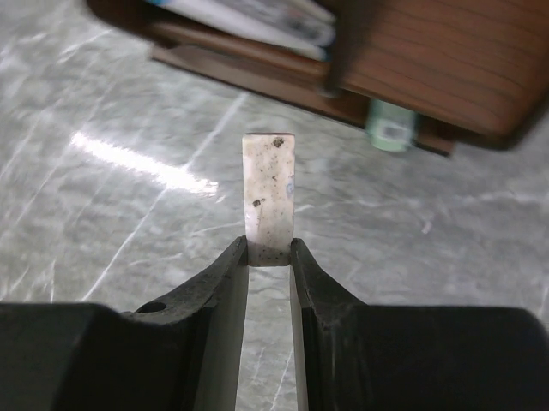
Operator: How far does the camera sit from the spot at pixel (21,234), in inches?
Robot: 10.6
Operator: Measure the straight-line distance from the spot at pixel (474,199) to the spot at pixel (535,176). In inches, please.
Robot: 1.6
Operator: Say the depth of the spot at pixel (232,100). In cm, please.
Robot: 22.6
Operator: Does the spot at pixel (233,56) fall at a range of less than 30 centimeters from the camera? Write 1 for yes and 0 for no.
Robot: 1
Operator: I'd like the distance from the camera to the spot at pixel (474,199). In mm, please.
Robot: 228
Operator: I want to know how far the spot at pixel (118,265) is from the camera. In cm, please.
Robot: 26.8
